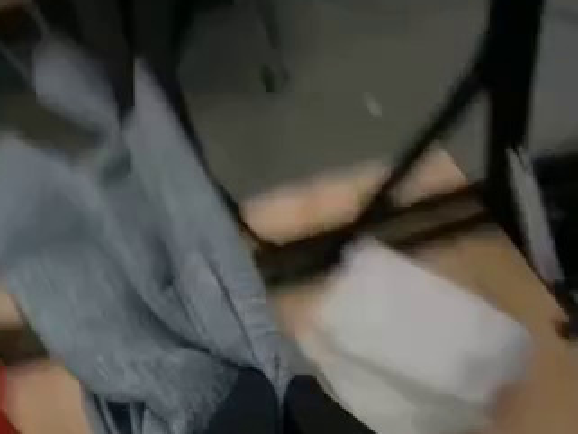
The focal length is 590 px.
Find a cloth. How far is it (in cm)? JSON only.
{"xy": [415, 348], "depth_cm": 56.2}
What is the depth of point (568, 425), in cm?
56.0
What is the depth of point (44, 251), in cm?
13.3
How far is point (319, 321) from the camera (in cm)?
62.5
